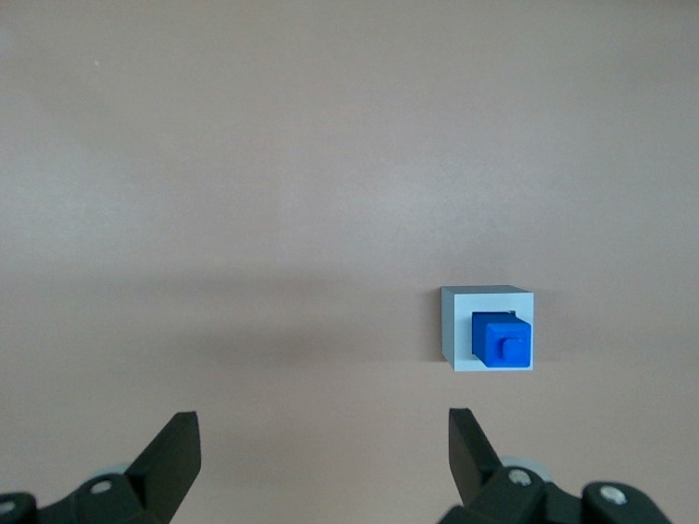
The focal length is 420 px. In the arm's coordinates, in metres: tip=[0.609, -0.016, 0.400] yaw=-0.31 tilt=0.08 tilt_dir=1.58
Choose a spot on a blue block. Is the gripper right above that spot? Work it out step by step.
Blue block: at (501, 340)
Spot straight below the gripper: (356, 285)
Offset right in the image ≈ 0.148 m
Offset up in the image ≈ -0.043 m
Image right, in the arm's axes = (cos(yaw), sin(yaw)) = (cos(-0.31), sin(-0.31)) = (0.952, -0.305)
Image up, in the arm's axes = (-sin(yaw), cos(yaw)) = (0.305, 0.952)
Move = offset right × image right + offset up × image up = 0.148 × (0.952, -0.305) + (-0.043) × (0.305, 0.952) = (0.128, -0.086) m
Target = tip + move = (0.609, -0.016) + (0.128, -0.086) = (0.737, -0.102) m
Length of the move = √(0.128² + (-0.086)²) = 0.154 m
Lined up (within 0.02 m)? 0.154 ≥ 0.02, so no
